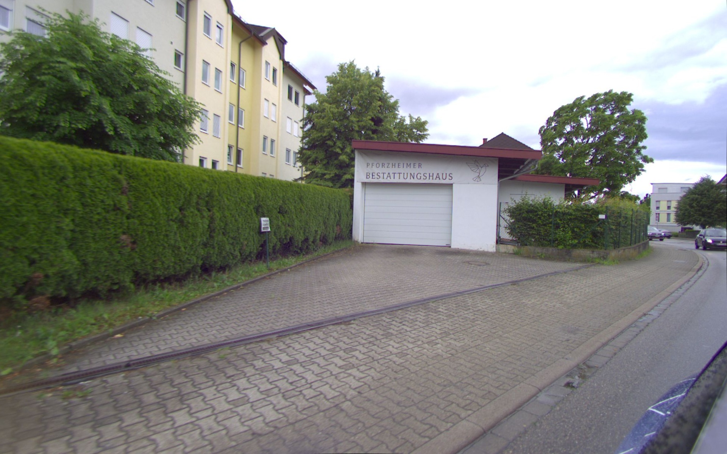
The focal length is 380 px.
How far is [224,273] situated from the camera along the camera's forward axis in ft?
23.2

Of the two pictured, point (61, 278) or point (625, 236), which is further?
point (625, 236)

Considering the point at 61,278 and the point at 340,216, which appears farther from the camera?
the point at 340,216

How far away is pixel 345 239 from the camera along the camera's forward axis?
14828mm

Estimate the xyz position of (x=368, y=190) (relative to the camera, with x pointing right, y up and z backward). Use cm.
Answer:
(44, 130, -1589)

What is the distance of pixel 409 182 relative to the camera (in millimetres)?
15490

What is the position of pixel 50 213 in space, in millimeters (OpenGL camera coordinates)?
(-3209, 93, -3908)

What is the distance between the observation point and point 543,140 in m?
30.4

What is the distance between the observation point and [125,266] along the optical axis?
16.3ft

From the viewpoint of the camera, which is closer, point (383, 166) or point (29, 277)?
point (29, 277)

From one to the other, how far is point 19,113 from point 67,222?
8.28 m

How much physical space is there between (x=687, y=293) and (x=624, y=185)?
21.2 metres

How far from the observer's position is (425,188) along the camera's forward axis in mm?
15350

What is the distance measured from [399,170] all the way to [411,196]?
3.87 feet

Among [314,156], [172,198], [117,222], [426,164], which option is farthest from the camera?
[314,156]

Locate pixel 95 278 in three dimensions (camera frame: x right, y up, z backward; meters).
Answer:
(-3.23, -0.66, -4.62)

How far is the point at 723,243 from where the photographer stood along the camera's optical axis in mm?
25693

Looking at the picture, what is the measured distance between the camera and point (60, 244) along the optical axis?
4018 mm

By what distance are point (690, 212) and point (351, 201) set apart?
65729 mm

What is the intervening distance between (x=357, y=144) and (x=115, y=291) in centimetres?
1125

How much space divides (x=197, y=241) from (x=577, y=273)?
31.6 ft

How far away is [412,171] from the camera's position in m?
15.1

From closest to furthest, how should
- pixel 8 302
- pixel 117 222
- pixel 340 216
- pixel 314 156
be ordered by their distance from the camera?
pixel 8 302 → pixel 117 222 → pixel 340 216 → pixel 314 156
